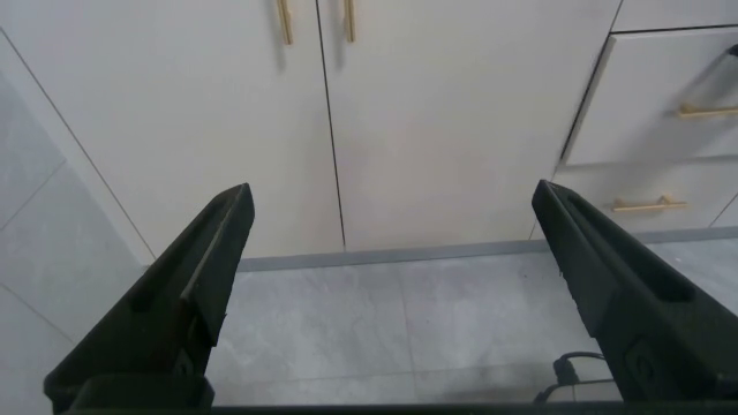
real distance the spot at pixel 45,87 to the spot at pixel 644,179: 41.0 inches.
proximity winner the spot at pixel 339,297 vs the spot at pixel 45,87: The spot at pixel 45,87.
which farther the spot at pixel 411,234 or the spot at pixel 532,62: The spot at pixel 411,234.
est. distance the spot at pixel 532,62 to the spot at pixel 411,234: 15.8 inches.
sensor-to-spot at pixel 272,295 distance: 34.5 inches.
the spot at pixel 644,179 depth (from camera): 29.5 inches.
